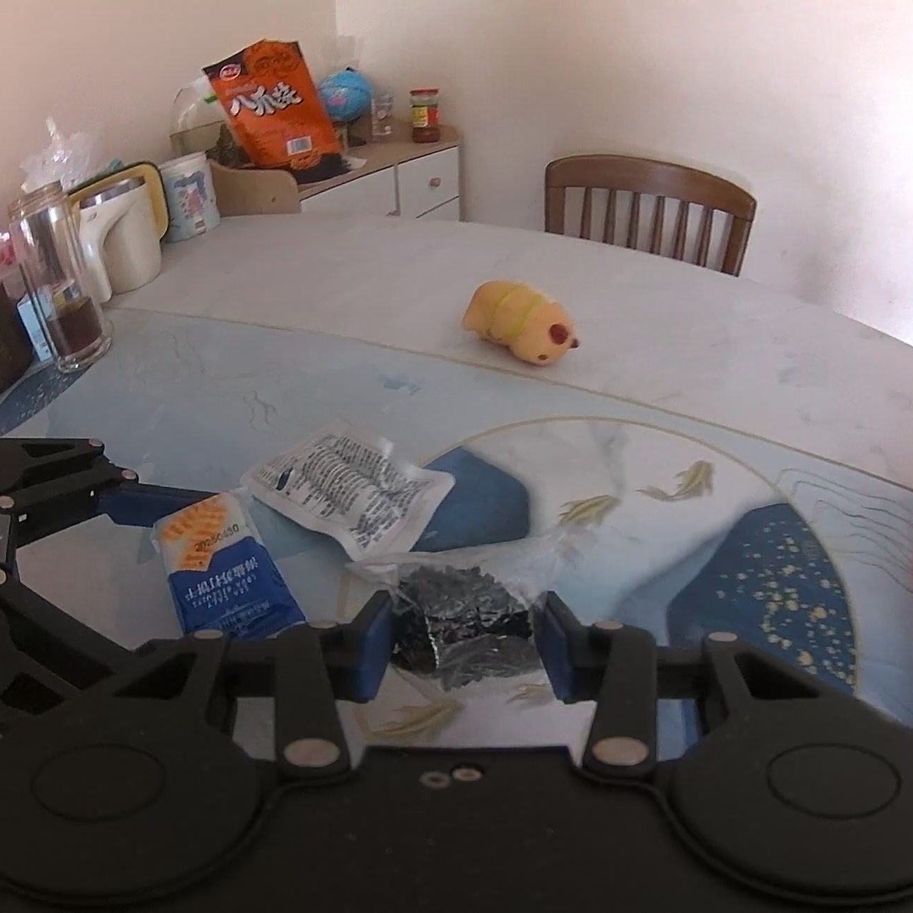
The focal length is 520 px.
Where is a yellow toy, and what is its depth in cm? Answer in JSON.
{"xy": [513, 315], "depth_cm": 32.9}
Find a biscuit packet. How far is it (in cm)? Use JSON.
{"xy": [227, 584], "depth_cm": 16.9}
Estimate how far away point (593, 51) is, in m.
0.810
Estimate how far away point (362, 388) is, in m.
0.335
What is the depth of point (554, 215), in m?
0.990
